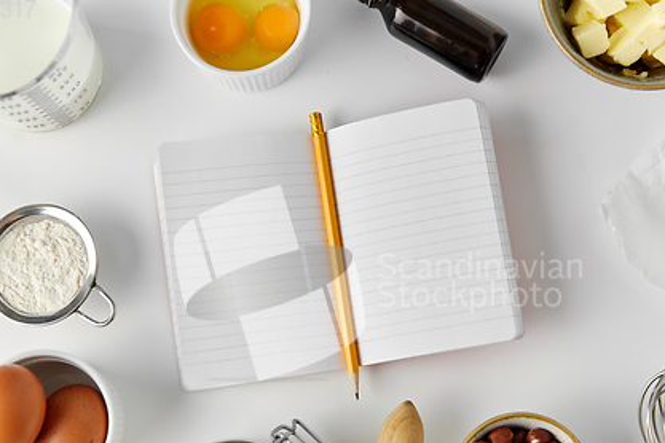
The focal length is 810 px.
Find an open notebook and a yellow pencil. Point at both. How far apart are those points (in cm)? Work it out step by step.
Open notebook: pixel (385, 238), depth ≈ 49.9 cm
Yellow pencil: pixel (335, 254), depth ≈ 50.6 cm
Gap across the image ≈ 3.2 cm
Depth gap = 50.6 − 49.9 = 0.7 cm
Total distance = √(gap across the image² + depth gap²) = √(3.2² + 0.7²) = 3.3 cm
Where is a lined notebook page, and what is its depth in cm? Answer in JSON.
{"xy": [424, 231], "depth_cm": 50.0}
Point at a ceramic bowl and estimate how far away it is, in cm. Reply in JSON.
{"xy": [51, 381], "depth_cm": 50.1}
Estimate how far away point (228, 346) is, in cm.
50.3
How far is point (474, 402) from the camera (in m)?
0.514
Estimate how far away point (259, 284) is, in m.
0.504
